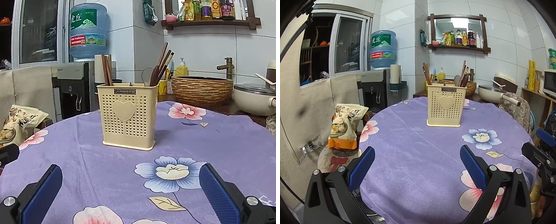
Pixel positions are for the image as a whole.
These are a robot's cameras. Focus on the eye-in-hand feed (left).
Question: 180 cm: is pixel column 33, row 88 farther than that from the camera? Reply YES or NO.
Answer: NO

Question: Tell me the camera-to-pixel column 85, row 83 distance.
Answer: 96.7 cm

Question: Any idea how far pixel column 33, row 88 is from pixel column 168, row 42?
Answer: 108.2 cm

